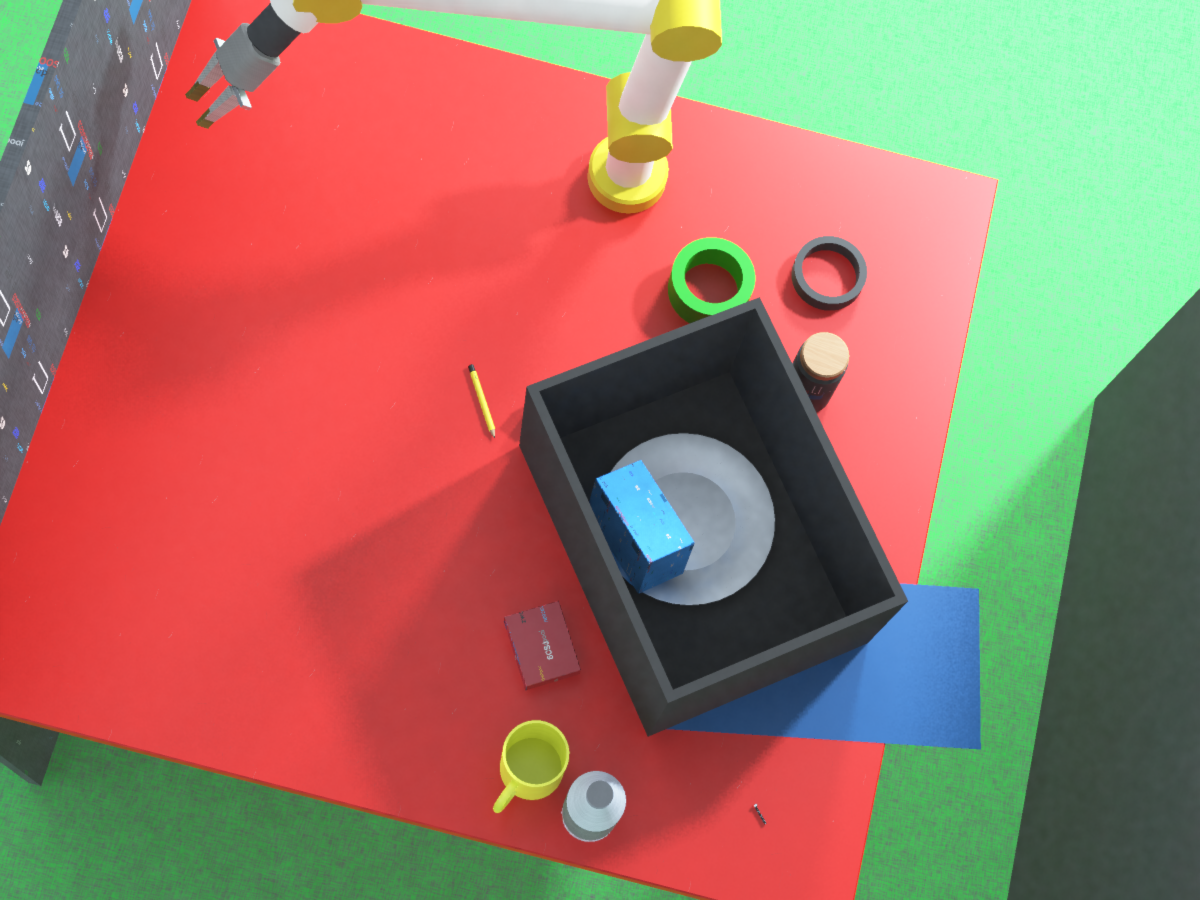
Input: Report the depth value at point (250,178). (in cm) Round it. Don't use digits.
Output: two hundred fifty-four centimetres
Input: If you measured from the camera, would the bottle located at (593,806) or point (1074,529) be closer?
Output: the bottle located at (593,806)
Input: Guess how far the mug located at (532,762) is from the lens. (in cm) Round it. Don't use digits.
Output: two hundred thirty-three centimetres
